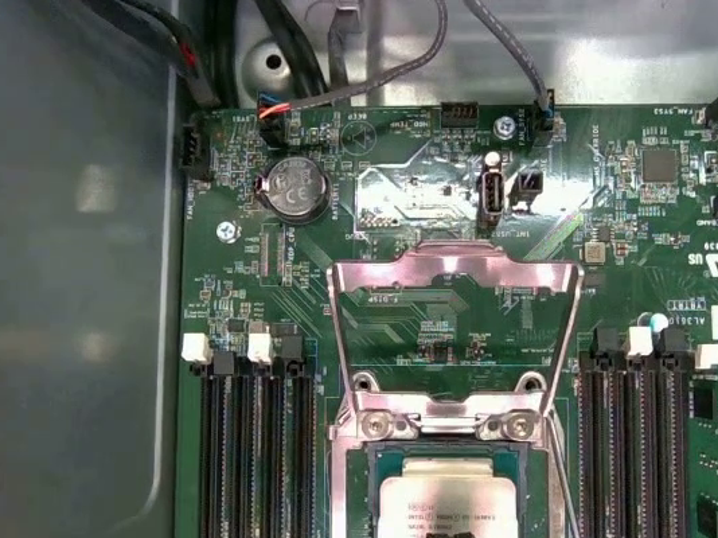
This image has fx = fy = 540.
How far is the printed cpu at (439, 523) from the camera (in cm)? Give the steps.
Actual span ≈ 4.4 cm
Opposite edges: (376, 525), (518, 522)
Span in the image = √((518 − 376)² + (525 − 522)²) = 142 px
Depth = focal length × actual span / span in the image = 540 × 4.4 / 142 = 16.7 cm
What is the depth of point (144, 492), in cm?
16.4
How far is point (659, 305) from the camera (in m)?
0.177
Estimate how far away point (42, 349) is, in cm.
12.1
